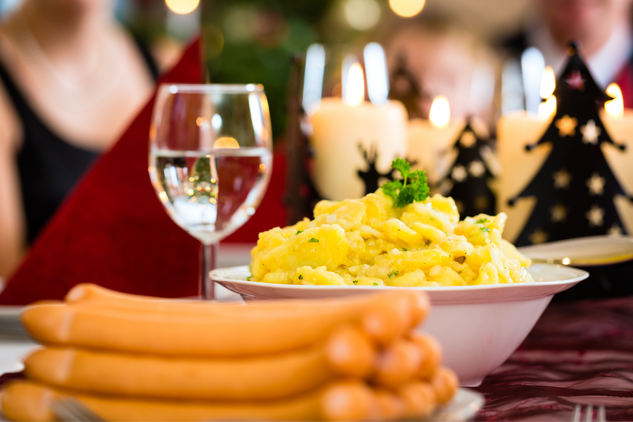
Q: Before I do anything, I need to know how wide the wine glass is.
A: about 8.1 centimetres
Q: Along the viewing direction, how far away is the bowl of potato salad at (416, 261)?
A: about 51.9 centimetres
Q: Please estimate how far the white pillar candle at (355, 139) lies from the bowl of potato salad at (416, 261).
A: about 24.1 centimetres
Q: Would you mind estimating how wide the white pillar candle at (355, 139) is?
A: about 8.1 centimetres
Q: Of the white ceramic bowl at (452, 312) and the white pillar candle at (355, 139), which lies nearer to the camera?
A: the white ceramic bowl
